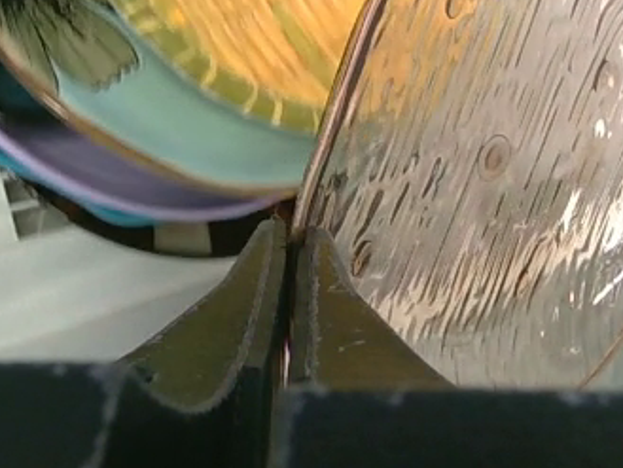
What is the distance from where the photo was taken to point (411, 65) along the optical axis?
6.26 inches

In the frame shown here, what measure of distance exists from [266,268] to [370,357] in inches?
1.44

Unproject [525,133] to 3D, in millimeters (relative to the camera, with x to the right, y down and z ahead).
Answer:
(56, -26, 189)

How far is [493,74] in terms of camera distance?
0.576ft

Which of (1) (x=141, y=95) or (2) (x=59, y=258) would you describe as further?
(2) (x=59, y=258)

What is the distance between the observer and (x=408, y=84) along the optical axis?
0.16 metres

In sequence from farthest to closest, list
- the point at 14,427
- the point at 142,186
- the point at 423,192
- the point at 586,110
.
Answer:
the point at 142,186 > the point at 586,110 > the point at 423,192 > the point at 14,427

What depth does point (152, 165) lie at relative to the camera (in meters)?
0.21

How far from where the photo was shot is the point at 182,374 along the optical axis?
0.255ft

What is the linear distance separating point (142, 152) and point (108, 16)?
49mm

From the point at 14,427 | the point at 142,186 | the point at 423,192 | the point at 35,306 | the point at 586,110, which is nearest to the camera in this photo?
the point at 14,427

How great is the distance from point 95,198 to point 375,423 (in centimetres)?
22.1

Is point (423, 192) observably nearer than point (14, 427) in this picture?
No

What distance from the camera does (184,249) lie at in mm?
324

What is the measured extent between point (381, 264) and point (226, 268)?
0.20 metres

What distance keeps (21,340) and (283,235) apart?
0.23 metres

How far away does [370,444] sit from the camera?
0.108ft

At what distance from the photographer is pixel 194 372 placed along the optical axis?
7.8 cm

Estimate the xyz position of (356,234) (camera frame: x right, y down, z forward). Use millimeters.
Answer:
(10, 0, 165)

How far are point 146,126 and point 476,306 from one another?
106 millimetres

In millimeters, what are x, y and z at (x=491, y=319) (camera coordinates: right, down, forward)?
(48, 22, 199)

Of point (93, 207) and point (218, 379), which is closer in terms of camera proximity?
point (218, 379)

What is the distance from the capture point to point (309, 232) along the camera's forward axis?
0.14m
